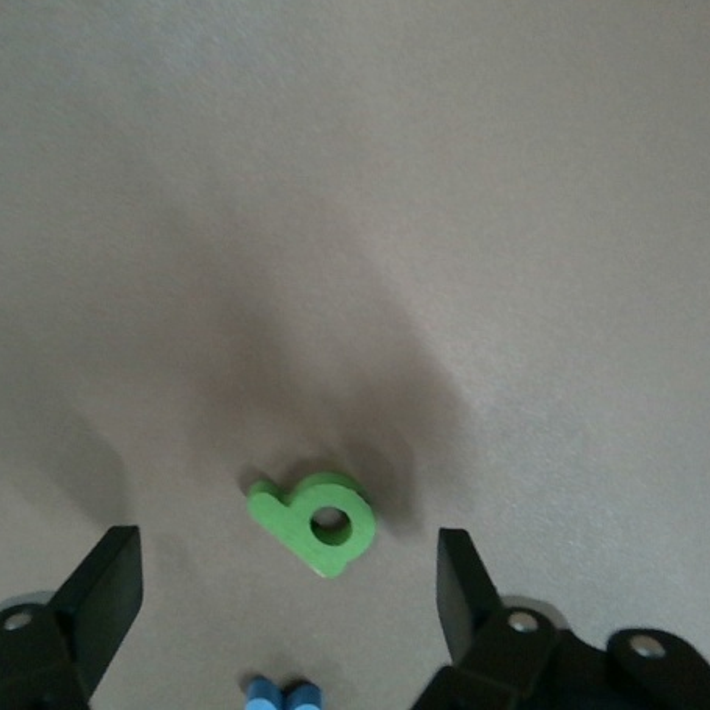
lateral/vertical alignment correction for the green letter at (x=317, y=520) right 8 mm; up 14 mm
